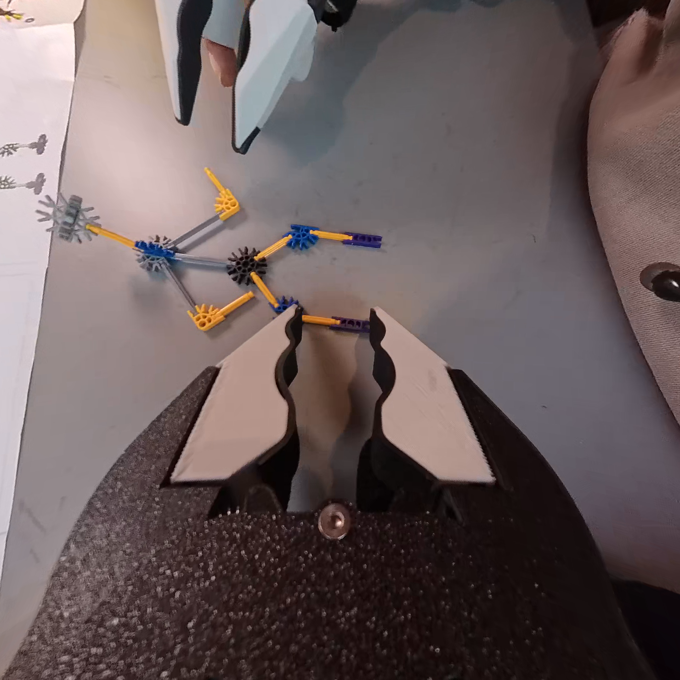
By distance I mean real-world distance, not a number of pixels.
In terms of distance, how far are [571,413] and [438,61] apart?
0.817 ft

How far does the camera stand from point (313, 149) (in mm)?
188

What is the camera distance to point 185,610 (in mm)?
42

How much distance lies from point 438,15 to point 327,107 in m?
0.119

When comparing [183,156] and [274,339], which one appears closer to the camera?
[274,339]

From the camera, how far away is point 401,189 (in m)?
0.181

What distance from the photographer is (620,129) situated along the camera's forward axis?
15.9cm

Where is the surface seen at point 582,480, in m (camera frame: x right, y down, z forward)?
(0.121, 0.070, 0.142)

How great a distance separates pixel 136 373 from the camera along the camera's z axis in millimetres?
154

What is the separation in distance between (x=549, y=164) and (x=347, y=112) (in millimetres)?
137

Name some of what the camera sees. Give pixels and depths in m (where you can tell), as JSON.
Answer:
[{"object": "grey tabletop", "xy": [460, 176], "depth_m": 0.183}, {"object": "beige sleeve", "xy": [633, 220], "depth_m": 0.153}, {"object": "short yellow rod", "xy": [317, 319], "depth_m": 0.158}, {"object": "blue snowflake connector", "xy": [284, 304]}]

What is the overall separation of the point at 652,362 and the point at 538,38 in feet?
0.789

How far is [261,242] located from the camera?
0.567 ft

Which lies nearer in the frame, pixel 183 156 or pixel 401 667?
pixel 401 667

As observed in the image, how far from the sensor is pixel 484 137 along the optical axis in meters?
0.189

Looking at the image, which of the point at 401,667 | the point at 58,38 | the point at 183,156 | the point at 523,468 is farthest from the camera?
the point at 58,38

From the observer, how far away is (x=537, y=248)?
0.171 m

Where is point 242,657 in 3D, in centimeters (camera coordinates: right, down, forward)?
(-1.3, 4.2, 3.8)
